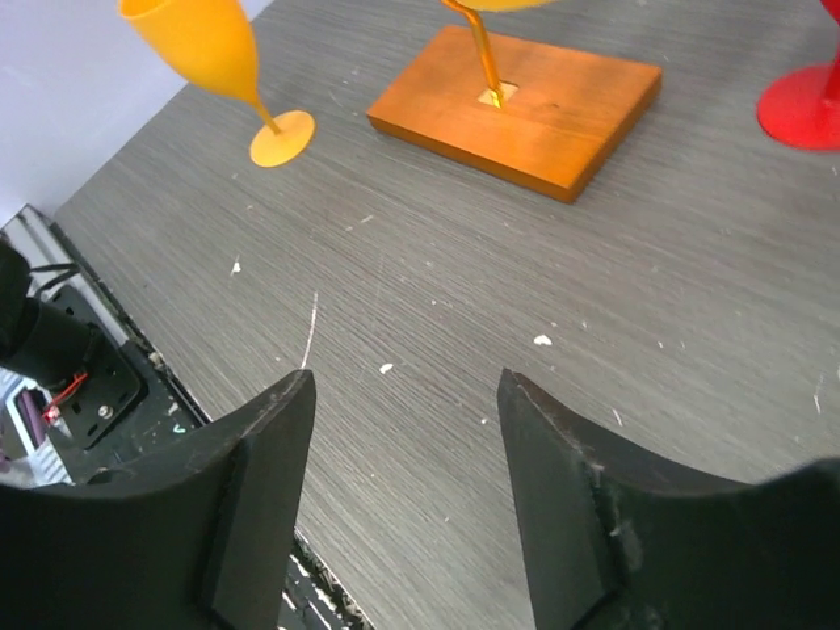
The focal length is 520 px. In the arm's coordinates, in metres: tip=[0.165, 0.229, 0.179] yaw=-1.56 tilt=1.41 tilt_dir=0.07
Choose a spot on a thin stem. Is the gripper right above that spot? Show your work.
Thin stem: pixel (494, 72)
Spot straight below the gripper: (516, 497)
Gap right in the image ~ 0.023 m, after correcting for the viewing angle (in raw pixels, the point is left of the landing spot)
Gap up in the image ~ 0.304 m
Image right, in the arm's axes = (cos(yaw), sin(yaw)) = (cos(-1.56), sin(-1.56)) = (0.011, -1.000)
Image up, in the arm's axes = (-sin(yaw), cos(yaw)) = (1.000, 0.011)
Move = gap right * image right + gap up * image up = 0.023 * (0.011, -1.000) + 0.304 * (1.000, 0.011) = (0.304, -0.020) m
Target = tip + move = (0.165, 0.229) + (0.304, -0.020) = (0.469, 0.209) m
Length of the move = sqrt(0.304**2 + (-0.020)**2) = 0.305 m
Lined up (within 0.02 m)? 0.305 >= 0.02, so no
